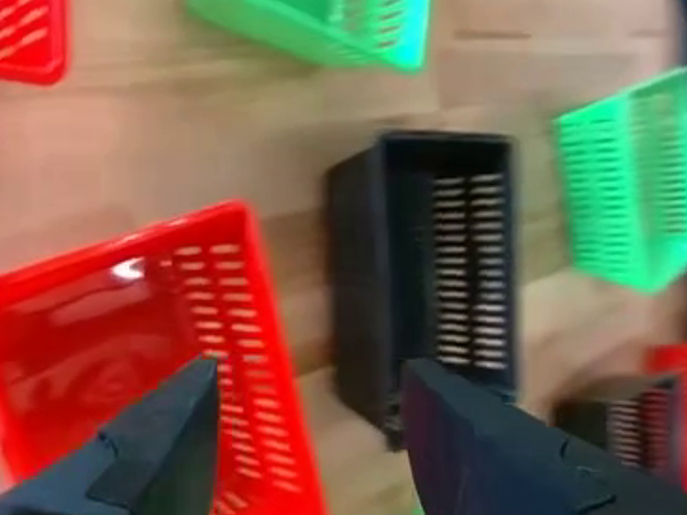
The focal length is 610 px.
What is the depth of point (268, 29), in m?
0.274
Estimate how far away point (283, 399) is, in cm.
26.1
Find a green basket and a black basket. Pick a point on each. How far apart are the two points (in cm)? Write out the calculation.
Green basket: pixel (659, 248), depth ≈ 49.9 cm
Black basket: pixel (422, 201), depth ≈ 37.5 cm
Gap in the image plane ≈ 23.2 cm
Depth gap = 49.9 − 37.5 = 12.4 cm
Straight-line distance = √(gap in the image plane² + depth gap²) = √(23.2² + 12.4²) = 26.3 cm
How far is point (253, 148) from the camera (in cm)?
30.4
